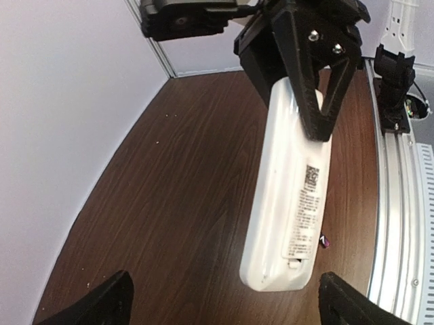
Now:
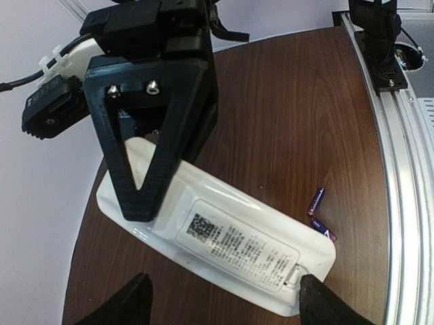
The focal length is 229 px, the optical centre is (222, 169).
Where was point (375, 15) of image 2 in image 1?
[396, 66]
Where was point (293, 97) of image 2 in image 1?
hidden
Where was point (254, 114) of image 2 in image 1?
hidden
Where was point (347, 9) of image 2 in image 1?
[373, 56]
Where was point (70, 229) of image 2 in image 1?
[76, 200]
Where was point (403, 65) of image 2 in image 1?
[410, 114]
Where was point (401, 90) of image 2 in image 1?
[403, 134]
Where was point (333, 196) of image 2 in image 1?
[331, 211]
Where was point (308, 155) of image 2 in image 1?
hidden
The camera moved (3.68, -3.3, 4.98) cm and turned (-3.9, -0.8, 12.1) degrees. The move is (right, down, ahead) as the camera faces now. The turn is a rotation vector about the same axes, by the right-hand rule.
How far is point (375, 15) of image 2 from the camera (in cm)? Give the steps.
In image 1: (396, 66)
Lens distortion: too large to triangulate
Depth by eye ≈ 25.5 cm
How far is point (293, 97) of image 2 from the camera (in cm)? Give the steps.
In image 1: hidden, so can't triangulate
Depth by eye ≈ 41.5 cm
